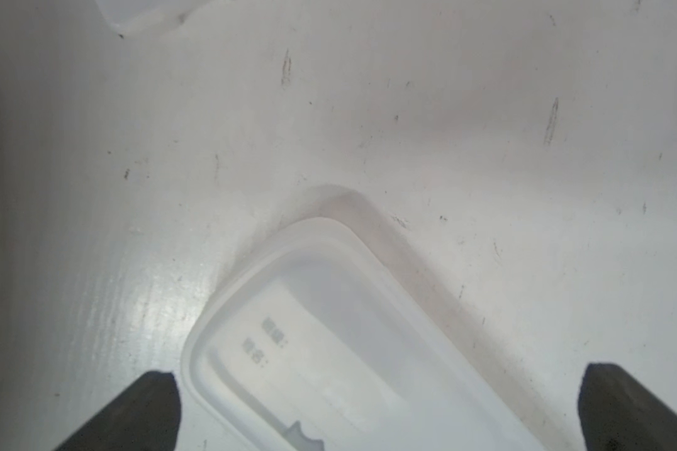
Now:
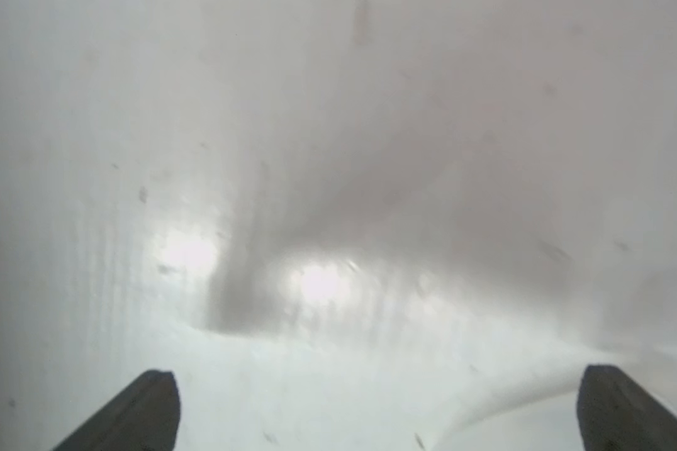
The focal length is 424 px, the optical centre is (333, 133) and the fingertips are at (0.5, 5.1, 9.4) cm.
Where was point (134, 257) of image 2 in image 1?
[113, 223]
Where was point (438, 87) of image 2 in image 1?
[330, 111]
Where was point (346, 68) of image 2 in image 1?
[273, 96]
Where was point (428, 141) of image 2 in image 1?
[322, 144]
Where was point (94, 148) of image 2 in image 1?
[95, 139]
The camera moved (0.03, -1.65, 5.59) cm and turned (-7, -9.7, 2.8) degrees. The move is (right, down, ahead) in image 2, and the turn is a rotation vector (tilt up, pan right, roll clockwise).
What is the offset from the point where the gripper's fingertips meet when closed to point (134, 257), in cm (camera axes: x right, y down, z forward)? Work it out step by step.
Match in image 1: (113, 223)
Lens distortion: small
Without the rotation = (113, 223) rotated by (7, 9.7, -2.8) degrees = (204, 174)
Parallax in y = 174 - 257 = -83 px
Pixels from centre = 174 - 133 = 41 px
Depth = (focal length · move down - pixels from centre · move ahead) / parallax = (424 · (-1.65) - 41 · 5.59) / (-83) = (-699.6 - 229.19) / (-83) = -928.79 / (-83) = 11.2 cm
Right of the camera ≈ -5.3 cm
Down from the camera ≈ 3.1 cm
From the fingertips = (right, down, depth) - fingertips = (-5.3, 3.1, 11.2) - (0.5, 5.1, 9.4) = (-5.8, -2.0, 1.8) cm
Would closing now pinch that exact spot? no
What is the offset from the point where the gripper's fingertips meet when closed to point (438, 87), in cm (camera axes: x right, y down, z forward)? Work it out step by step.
Match in image 1: (330, 111)
Lens distortion: small
Without the rotation = (330, 111) rotated by (7, 9.7, -2.8) degrees = (401, 56)
Parallax in x = 401 - 438 = -37 px
Pixels from centre = 401 - 333 = 68 px
Depth = (focal length · move right - pixels from centre · move ahead) / parallax = (424 · 0.03 - 68 · 5.59) / (-37) = (12.72 - 380.12) / (-37) = -367.4 / (-37) = 9.9 cm
Right of the camera = (x - centre x) · depth / focal length = (438 - 333) · 9.9 / 424 = 2.5 cm
Down from the camera = (y - centre y) · depth / focal length = (87 - 133) · 9.9 / 424 = -1.1 cm
From the fingertips = (right, down, depth) - fingertips = (2.5, -1.1, 9.9) - (0.5, 5.1, 9.4) = (2.0, -6.2, 0.5) cm
Would closing now pinch that exact spot? no
